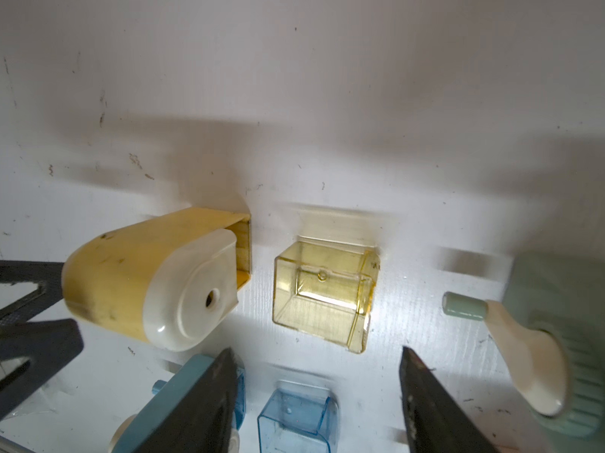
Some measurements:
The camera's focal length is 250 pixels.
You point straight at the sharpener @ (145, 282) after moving 69 millimetres to the left and 22 millimetres up.
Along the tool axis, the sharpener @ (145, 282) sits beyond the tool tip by 19 millimetres.
